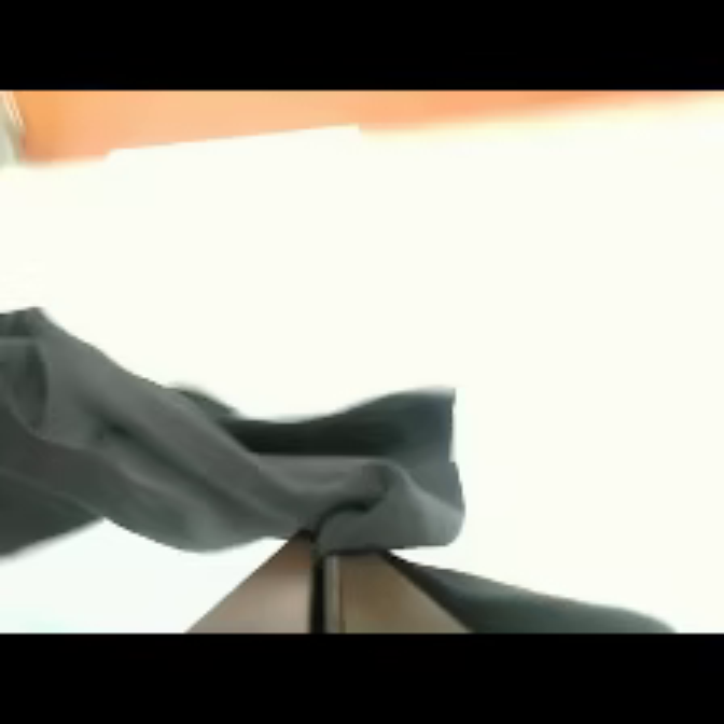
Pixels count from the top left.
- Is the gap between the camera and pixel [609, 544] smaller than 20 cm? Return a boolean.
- False
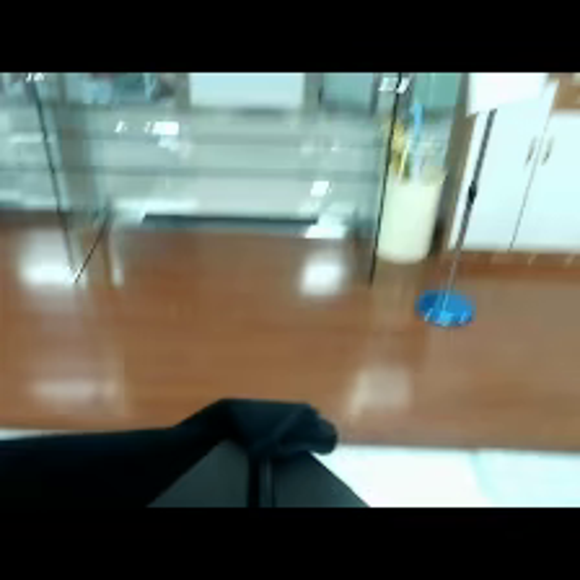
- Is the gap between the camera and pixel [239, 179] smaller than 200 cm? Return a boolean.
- True
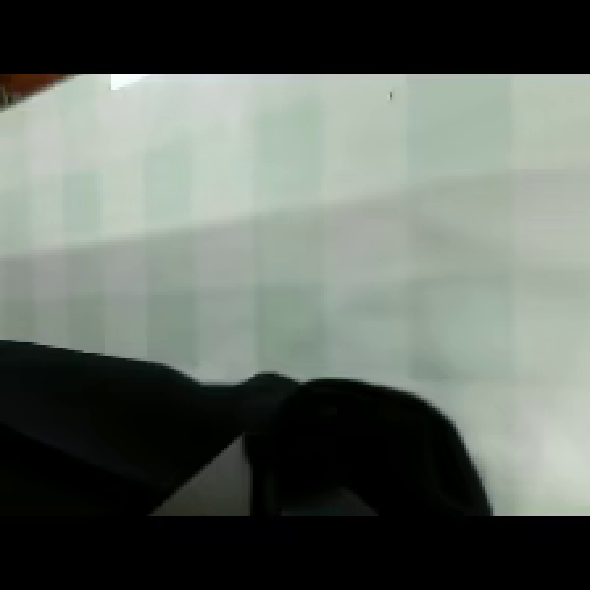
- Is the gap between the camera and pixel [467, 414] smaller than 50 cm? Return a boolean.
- True
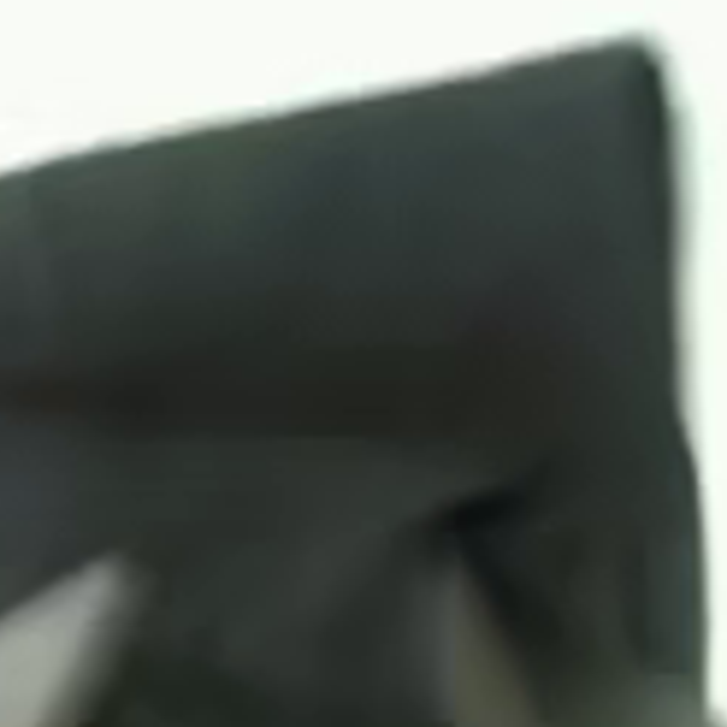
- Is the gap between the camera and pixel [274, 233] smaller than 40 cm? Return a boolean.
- True
